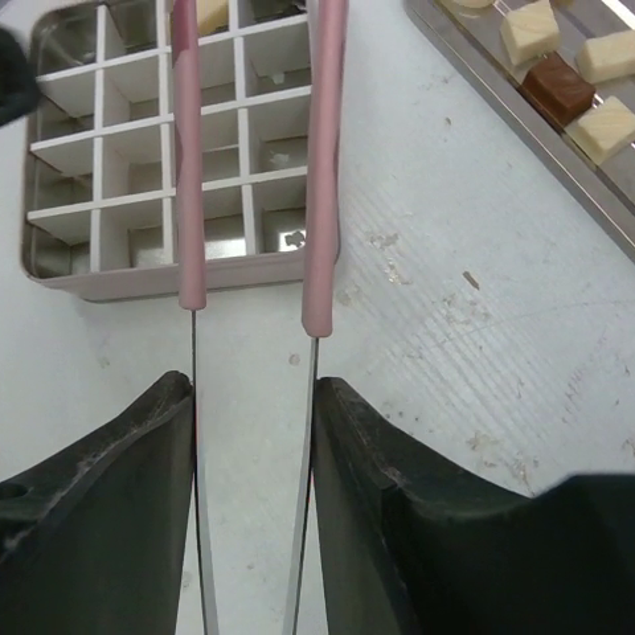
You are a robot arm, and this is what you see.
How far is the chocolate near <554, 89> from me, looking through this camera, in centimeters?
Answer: ~31.4 centimeters
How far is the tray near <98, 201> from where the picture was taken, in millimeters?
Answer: ~333 millimeters
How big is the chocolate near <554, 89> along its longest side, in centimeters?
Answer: ~3.8 centimeters
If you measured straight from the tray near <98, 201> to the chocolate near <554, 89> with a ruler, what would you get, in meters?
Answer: ~0.264 meters
